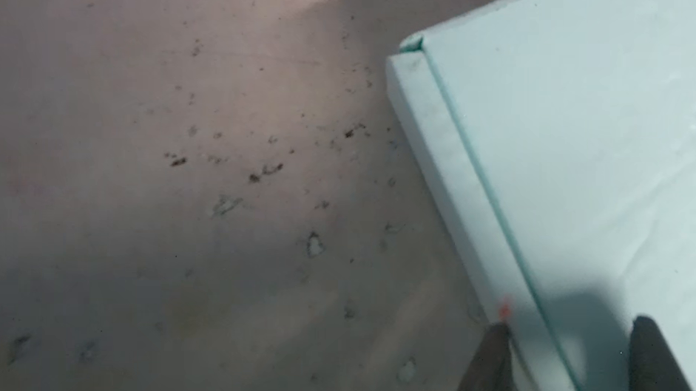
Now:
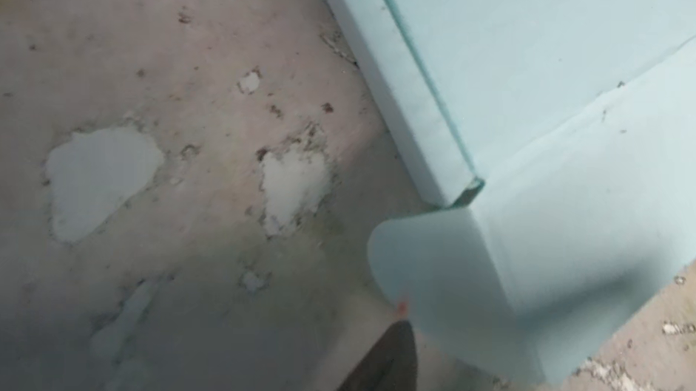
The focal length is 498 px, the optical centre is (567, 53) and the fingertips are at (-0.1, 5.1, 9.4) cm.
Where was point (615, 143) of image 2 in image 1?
out of view
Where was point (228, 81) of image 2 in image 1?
[388, 374]
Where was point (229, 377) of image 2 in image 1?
out of view
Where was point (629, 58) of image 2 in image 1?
out of view
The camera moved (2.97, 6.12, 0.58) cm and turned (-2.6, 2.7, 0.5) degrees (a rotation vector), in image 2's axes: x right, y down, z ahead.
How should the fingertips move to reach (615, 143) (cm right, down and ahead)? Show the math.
Same point in image 1: out of view, so can't triangulate
Estimated depth: about 10.5 cm
Right of the camera = (x - centre x) * depth / focal length = (615 - 567) * 10.5 / 498 = 1.0 cm
Down from the camera = (y - centre y) * depth / focal length = (143 - 53) * 10.5 / 498 = 1.9 cm
From the fingertips = (right, down, depth) - fingertips = (1.0, 1.9, 10.5) - (-0.1, 5.1, 9.4) = (1.1, -3.2, 1.1) cm
Between the fingers? no
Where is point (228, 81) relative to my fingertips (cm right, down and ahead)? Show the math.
Same point in image 1: (388, 374)
Lens distortion: small
Corrected for the turn = (388, 374) rotated by (2.6, -2.7, -0.5) degrees = (369, 350)
Disparity in y = 350 - 81 = 269 px
Pixels from centre = 350 - 53 = 297 px
Depth = (focal length * move down - pixels from centre * move ahead) / disparity = (498 * 6.12 - 297 * 0.58) / 269 = (3047.76 - 172.26) / 269 = 2875.5 / 269 = 10.7 cm
Right of the camera = (x - centre x) * depth / focal length = (228 - 567) * 10.7 / 498 = -7.3 cm
Down from the camera = (y - centre y) * depth / focal length = (81 - 53) * 10.7 / 498 = 0.6 cm
From the fingertips = (right, down, depth) - fingertips = (-7.3, 0.6, 10.7) - (-0.1, 5.1, 9.4) = (-7.2, -4.5, 1.3) cm
Between the fingers? no
